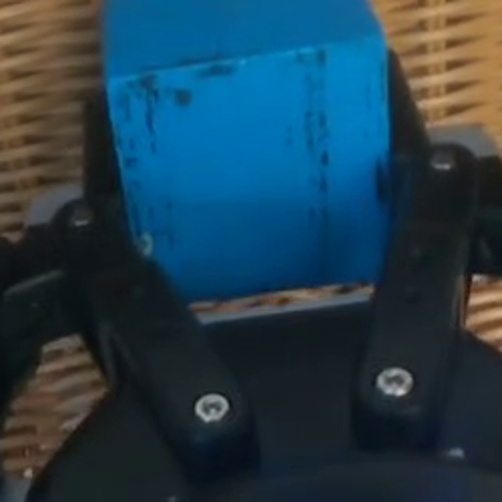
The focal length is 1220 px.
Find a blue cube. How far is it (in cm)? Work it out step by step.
Pixel: (245, 69)
Edges: (114, 143), (385, 109)
Apparent span = √((385 − 114)² + (143 − 109)²) = 273 px
True span ≈ 4.3 cm
Distance from the camera = focal length × true span ÷ apparent span = 1220 × 4.3 ÷ 273 = 19.2 cm
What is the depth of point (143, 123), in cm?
19.3
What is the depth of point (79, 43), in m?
0.28
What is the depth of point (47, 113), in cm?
28.6
